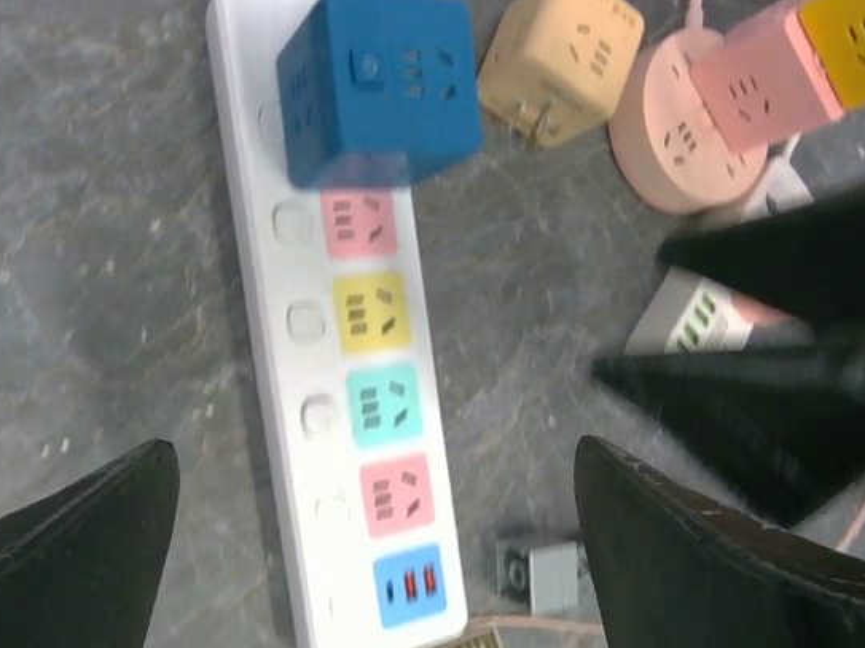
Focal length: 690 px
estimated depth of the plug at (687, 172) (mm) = 386
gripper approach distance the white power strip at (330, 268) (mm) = 144
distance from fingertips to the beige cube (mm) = 261
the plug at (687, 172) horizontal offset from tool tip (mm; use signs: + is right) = 175
